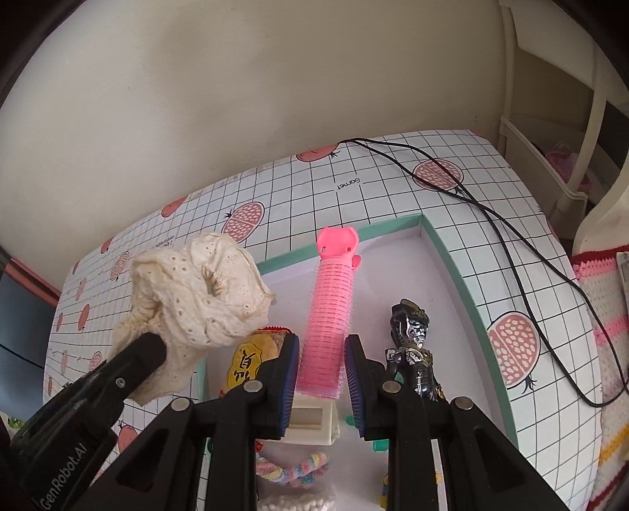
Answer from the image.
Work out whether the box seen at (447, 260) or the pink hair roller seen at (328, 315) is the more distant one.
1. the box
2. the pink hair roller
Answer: 1.
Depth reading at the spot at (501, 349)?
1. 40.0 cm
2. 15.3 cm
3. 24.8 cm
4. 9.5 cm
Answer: 2.
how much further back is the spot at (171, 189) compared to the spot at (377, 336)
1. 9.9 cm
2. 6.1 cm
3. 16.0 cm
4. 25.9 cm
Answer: 4.
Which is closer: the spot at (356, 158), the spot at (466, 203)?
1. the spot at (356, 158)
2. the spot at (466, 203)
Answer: 2.
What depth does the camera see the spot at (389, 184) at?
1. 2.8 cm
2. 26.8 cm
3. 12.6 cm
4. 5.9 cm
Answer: 2.
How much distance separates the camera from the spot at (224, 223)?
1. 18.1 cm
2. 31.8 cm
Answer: 2.
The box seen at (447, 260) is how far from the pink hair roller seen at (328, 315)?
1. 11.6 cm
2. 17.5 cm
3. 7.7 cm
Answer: 1.
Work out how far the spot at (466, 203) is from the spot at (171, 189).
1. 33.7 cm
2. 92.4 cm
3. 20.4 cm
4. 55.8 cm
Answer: 4.
